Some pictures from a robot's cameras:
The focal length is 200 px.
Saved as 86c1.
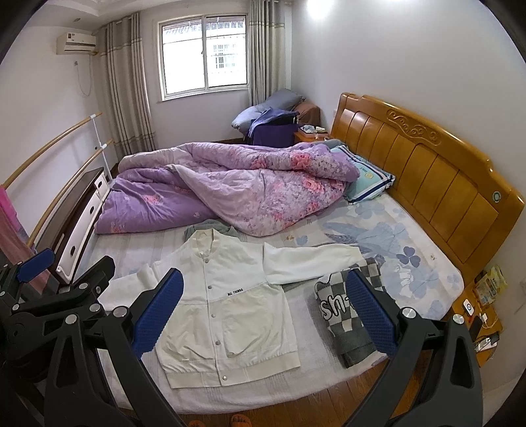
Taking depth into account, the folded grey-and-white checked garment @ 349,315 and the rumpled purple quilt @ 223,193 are 0.789 meters apart.
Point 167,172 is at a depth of 1.182 meters.
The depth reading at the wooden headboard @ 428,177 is 0.880 meters.
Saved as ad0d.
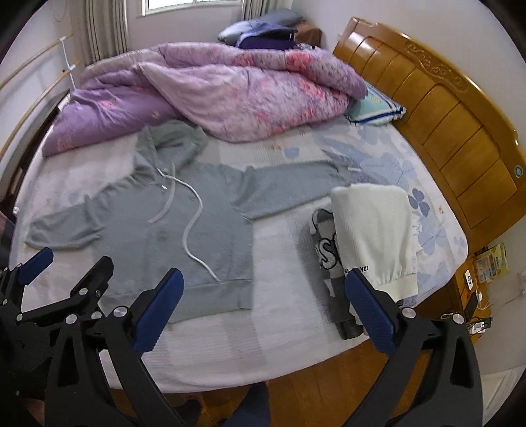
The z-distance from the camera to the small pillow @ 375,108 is 0.858 meters.
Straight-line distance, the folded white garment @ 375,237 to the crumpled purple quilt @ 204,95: 0.718 meters.
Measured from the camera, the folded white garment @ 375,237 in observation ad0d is 0.387 meters away.
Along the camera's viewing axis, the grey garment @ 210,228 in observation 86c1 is 0.955 meters out.
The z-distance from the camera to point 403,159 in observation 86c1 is 1.046 meters.
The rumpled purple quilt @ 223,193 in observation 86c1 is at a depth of 1.012 meters.
